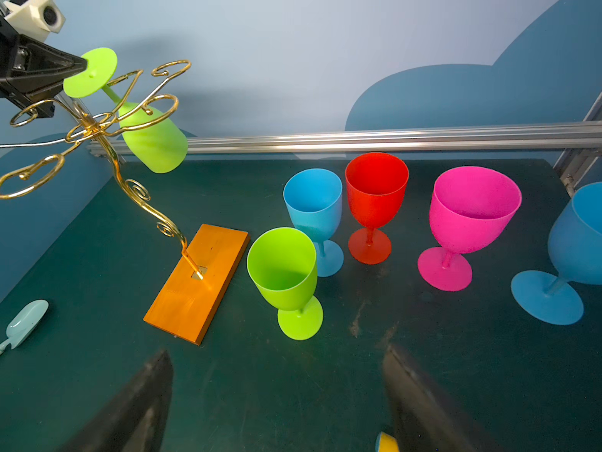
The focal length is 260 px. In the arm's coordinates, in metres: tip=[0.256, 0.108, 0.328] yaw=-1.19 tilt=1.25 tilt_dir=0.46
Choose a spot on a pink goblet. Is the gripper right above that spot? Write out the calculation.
Pink goblet: at (476, 198)
Where the gripper would land: (328, 443)
Error right in the image: about 0.238 m
Error up in the image: about 0.219 m
Image right, in the arm's axes = (cos(yaw), sin(yaw)) = (cos(-1.19), sin(-1.19)) = (0.372, -0.928)
Image up, in the arm's axes = (-sin(yaw), cos(yaw)) = (0.928, 0.372)
Move = error right * image right + error up * image up = 0.238 * (0.372, -0.928) + 0.219 * (0.928, 0.372) = (0.292, -0.139) m
New position = tip + move = (0.256, 0.108) + (0.292, -0.139) = (0.548, -0.031) m
Length of the move = sqrt(0.292^2 + (-0.139)^2) = 0.323 m
Lined up (within 0.02 m)? 0.323 >= 0.02, so no
